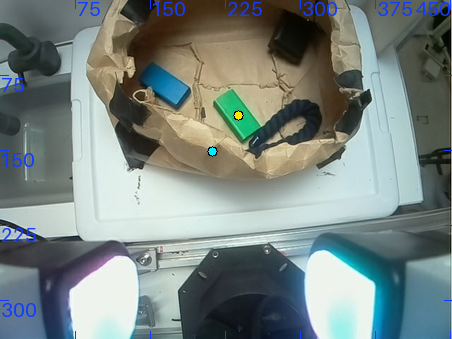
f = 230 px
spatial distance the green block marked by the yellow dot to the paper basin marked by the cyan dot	0.111 meters
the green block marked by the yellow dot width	0.034 meters
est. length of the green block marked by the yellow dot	0.065 meters
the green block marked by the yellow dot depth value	0.293 meters
